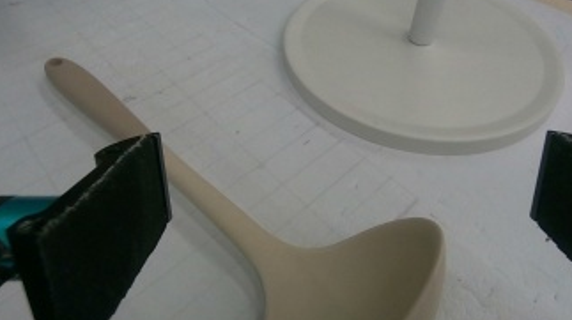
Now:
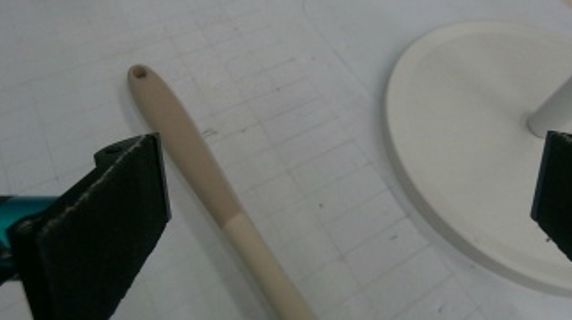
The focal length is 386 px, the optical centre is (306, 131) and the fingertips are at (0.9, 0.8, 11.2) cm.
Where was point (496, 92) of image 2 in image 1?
[379, 23]
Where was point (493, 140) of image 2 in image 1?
[381, 55]
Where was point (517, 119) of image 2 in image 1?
[400, 37]
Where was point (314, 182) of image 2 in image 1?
[229, 117]
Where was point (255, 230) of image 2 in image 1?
[181, 161]
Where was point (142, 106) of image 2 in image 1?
[62, 89]
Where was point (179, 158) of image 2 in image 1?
[102, 120]
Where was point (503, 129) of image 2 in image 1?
[390, 46]
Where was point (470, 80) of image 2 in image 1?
[355, 19]
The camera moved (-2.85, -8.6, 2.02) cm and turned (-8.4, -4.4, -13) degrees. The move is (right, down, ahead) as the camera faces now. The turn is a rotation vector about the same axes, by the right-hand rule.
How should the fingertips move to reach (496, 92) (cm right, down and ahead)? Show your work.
Match in image 1: (379, 23)
Lens distortion: small
Corrected for the turn = (379, 23) rotated by (8.4, 4.4, 13) degrees = (446, -19)
Disparity in y = -19 - 92 = -111 px
Pixels from centre = -19 - 131 = -150 px
Depth = (focal length * move down - pixels from centre * move ahead) / disparity = (386 * (-8.6) - (-150) * 2.02) / (-111) = (-3319.6 - (-303)) / (-111) = -3016.6 / (-111) = 27.2 cm
Right of the camera = (x - centre x) * depth / focal length = (496 - 306) * 27.2 / 386 = 13.4 cm
Down from the camera = (y - centre y) * depth / focal length = (92 - 131) * 27.2 / 386 = -2.7 cm
From the fingertips = (right, down, depth) - fingertips = (13.4, -2.7, 27.2) - (0.9, 0.8, 11.2) = (12.5, -3.5, 16.0) cm
Would the fingertips close on that exact spot? no
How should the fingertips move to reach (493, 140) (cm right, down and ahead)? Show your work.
Match in image 1: (381, 55)
Lens distortion: small
Corrected for the turn = (381, 55) rotated by (8.4, 4.4, 13) degrees = (438, 16)
Disparity in y = 16 - 140 = -124 px
Pixels from centre = 16 - 131 = -115 px
Depth = (focal length * move down - pixels from centre * move ahead) / disparity = (386 * (-8.6) - (-115) * 2.02) / (-124) = (-3319.6 - (-232.3)) / (-124) = -3087.3 / (-124) = 24.9 cm
Right of the camera = (x - centre x) * depth / focal length = (493 - 306) * 24.9 / 386 = 12.1 cm
Down from the camera = (y - centre y) * depth / focal length = (140 - 131) * 24.9 / 386 = 0.6 cm
From the fingertips = (right, down, depth) - fingertips = (12.1, 0.6, 24.9) - (0.9, 0.8, 11.2) = (11.2, -0.2, 13.7) cm
Would the fingertips close on that exact spot? no
